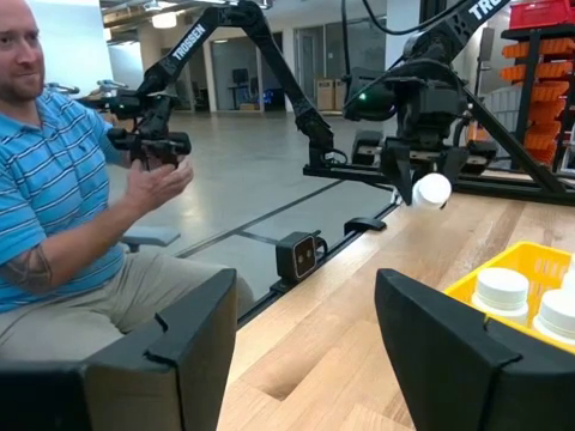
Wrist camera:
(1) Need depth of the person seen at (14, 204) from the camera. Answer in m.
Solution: 0.560 m, roughly.
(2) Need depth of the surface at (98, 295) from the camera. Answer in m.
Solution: 0.767 m, roughly.
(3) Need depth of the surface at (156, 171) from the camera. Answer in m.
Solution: 0.627 m, roughly.
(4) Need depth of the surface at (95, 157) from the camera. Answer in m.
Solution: 0.712 m, roughly.
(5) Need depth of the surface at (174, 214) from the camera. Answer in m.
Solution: 3.265 m, roughly.
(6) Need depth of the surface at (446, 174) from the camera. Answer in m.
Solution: 0.507 m, roughly.
